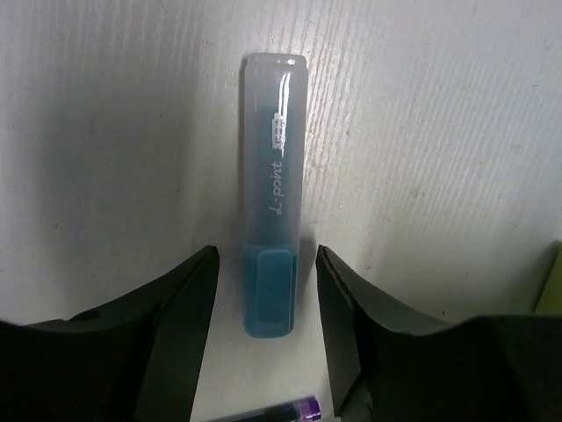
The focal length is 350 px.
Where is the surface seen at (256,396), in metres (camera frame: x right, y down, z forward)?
(-0.013, 0.093, 0.177)

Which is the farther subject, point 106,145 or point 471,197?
point 471,197

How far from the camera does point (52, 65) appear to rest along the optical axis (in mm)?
120

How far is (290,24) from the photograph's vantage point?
130mm

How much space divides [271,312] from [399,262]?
6.8 cm

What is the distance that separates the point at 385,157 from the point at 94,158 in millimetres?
120

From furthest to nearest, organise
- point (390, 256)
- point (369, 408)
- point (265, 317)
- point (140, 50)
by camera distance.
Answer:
1. point (390, 256)
2. point (265, 317)
3. point (140, 50)
4. point (369, 408)

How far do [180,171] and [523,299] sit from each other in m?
0.193

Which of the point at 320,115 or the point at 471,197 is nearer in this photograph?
the point at 320,115

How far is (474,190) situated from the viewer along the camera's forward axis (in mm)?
164

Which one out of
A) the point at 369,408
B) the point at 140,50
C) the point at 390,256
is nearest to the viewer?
the point at 369,408

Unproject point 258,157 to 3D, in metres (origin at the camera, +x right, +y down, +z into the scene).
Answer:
(-0.009, -0.022, 0.133)

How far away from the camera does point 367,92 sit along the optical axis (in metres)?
0.142

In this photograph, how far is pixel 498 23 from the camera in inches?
5.61

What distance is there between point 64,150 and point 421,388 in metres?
0.139

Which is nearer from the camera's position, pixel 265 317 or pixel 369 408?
pixel 369 408

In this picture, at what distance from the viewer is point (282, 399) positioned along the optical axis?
0.591ft

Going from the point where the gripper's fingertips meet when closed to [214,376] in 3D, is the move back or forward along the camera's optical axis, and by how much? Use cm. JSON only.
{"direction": "forward", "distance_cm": 2.0}

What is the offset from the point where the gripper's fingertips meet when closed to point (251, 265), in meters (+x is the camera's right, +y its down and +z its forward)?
(-0.006, 0.003, -0.011)

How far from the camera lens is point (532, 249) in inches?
7.08

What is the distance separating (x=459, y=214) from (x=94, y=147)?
164 millimetres

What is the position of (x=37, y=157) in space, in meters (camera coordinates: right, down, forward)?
(-0.092, -0.022, 0.128)

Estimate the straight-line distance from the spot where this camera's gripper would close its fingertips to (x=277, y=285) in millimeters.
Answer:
15

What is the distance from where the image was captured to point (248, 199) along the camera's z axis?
0.138m

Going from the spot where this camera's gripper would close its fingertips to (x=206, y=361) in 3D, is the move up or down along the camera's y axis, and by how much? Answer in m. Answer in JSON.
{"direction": "down", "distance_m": 0.054}

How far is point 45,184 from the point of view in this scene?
0.430 feet

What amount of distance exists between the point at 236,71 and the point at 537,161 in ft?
0.487
